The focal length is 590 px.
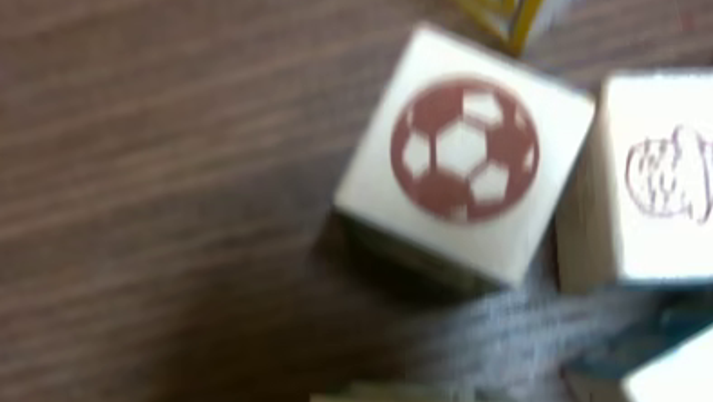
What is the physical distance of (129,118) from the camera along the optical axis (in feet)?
0.401

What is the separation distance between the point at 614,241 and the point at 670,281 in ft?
0.034

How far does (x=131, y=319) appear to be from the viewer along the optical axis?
113mm

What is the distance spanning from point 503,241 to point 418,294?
3.3 centimetres

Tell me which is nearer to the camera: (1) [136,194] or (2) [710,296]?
(2) [710,296]

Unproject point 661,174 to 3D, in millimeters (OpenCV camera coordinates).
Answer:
(43, -4, 82)

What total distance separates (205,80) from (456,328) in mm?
70

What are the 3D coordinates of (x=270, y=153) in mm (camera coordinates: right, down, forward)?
(-17, -9, 118)

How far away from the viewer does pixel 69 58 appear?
126 mm

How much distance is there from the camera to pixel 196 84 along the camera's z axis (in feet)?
0.403

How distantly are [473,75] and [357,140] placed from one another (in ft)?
0.118

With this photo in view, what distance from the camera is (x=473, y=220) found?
0.269 ft

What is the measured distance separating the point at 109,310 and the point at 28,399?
22 mm

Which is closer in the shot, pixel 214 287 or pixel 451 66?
pixel 451 66

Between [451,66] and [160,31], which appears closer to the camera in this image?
[451,66]

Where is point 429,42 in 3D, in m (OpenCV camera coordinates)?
(0.011, -0.023, 0.088)

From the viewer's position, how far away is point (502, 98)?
8.5 cm

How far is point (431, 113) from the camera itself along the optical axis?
8.6 cm

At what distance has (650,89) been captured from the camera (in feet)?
0.279

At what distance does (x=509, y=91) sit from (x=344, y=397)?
4.9 cm

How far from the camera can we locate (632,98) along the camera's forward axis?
0.278ft
